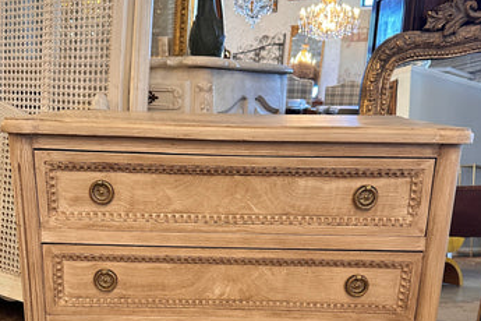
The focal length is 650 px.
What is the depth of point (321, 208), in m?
1.240
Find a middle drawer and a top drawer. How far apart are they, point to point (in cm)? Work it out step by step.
Middle drawer: at (233, 286), depth ≈ 128.2 cm
Top drawer: at (233, 193), depth ≈ 123.5 cm
Gap across the image ≈ 18.0 cm
Depth gap = 128.2 - 123.5 = 4.7 cm
Distance = sqrt(gap across the image^2 + depth gap^2) = sqrt(18.0^2 + 4.7^2) = 18.6 cm
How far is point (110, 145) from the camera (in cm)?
120.2
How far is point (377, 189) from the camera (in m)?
1.225
